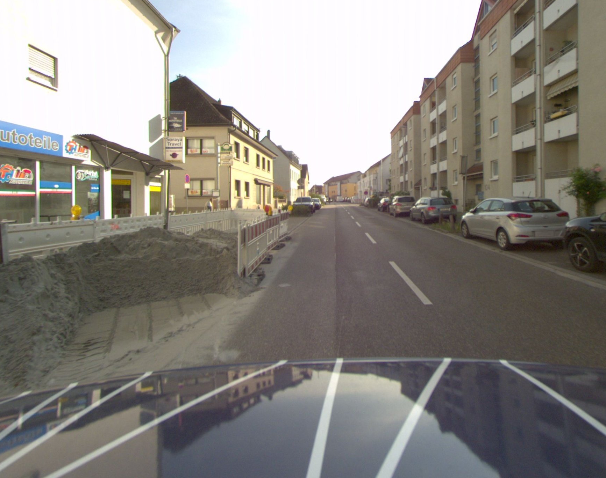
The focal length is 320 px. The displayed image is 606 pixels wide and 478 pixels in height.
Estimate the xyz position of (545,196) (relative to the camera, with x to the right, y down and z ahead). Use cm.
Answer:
(1187, -204, 1410)

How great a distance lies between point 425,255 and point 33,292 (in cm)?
780

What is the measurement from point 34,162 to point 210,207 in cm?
1293

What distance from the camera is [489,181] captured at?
19.5 meters

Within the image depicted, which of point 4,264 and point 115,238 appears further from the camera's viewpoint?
point 115,238

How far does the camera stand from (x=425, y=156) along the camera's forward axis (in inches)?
1347

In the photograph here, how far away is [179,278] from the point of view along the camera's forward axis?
5.78 m

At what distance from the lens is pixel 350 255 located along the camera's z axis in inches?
355

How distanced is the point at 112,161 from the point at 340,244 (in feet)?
27.9

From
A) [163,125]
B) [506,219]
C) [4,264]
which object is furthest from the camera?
[163,125]

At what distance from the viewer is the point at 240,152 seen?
27404mm

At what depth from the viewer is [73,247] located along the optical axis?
601 cm

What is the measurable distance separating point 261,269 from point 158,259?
253 centimetres

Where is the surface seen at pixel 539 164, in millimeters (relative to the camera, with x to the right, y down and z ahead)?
(11697, -3634, 14089)

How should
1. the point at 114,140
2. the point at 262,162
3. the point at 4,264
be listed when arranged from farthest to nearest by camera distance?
the point at 262,162, the point at 114,140, the point at 4,264

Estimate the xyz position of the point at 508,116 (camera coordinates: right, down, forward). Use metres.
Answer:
(12.08, -7.14, 16.65)

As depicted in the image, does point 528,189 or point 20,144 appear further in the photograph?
point 528,189

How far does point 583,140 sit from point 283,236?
41.8ft

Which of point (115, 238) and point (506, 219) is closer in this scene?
point (115, 238)

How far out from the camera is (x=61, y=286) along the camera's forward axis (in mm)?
4954

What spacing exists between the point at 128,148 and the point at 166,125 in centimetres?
284

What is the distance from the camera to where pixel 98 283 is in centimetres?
532

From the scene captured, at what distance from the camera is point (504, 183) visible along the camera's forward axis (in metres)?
17.6
